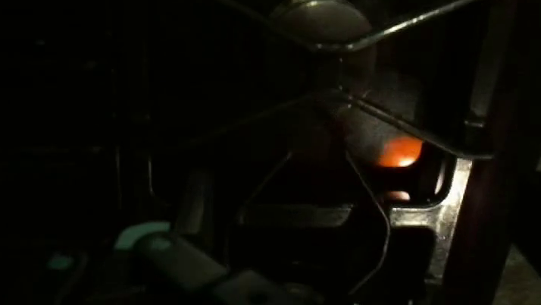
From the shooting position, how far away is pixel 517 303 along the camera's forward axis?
487 millimetres

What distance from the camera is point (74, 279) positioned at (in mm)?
102

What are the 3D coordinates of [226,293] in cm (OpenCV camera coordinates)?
(-0.7, 2.3, 9.2)

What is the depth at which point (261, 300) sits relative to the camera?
0.092m

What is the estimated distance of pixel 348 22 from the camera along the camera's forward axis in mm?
316

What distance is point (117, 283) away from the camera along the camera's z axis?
0.369 feet

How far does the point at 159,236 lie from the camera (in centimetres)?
11.5

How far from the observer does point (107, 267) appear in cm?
11.5

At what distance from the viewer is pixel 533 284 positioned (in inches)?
18.80

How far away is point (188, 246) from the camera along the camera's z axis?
4.56 inches
